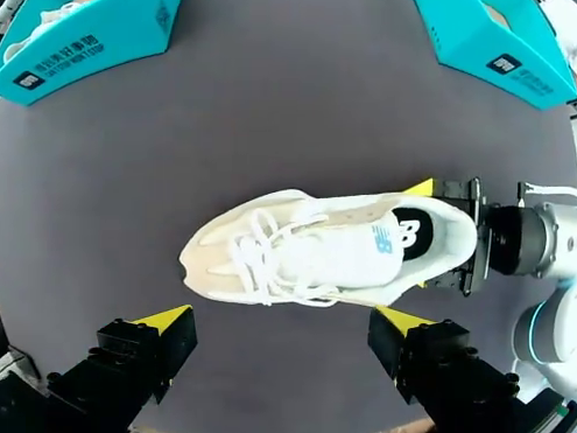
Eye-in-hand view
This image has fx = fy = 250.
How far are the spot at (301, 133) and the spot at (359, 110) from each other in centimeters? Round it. 8 cm
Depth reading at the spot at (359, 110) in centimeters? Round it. 28 cm
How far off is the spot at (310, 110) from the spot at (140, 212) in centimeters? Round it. 24 cm
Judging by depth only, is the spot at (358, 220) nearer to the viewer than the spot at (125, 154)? yes
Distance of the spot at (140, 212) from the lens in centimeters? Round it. 27 cm
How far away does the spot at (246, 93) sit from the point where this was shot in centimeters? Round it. 27 cm
